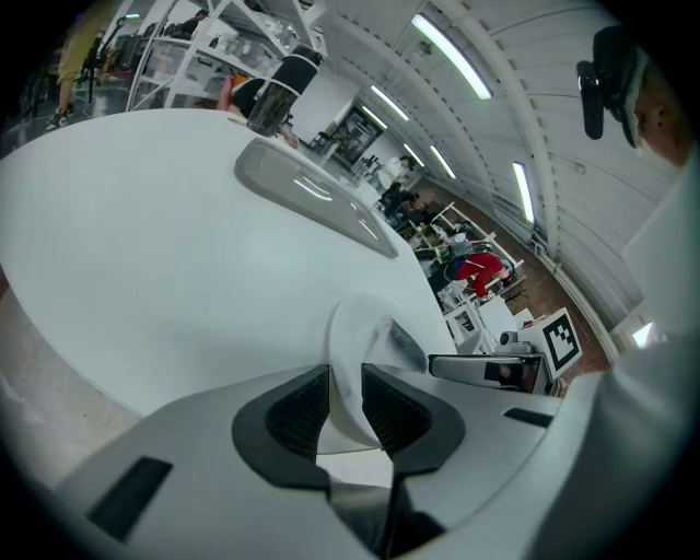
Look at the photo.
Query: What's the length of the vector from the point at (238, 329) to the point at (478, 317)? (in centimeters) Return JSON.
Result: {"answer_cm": 171.5}
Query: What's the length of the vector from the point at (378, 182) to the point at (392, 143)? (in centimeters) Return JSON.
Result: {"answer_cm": 345.2}
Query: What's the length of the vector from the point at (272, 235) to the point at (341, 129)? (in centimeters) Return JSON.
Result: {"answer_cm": 645.1}
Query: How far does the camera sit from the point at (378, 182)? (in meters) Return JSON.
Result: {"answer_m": 2.670}
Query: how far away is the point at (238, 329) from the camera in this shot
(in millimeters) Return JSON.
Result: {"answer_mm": 87}
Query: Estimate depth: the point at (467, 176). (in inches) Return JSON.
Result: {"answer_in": 138.6}
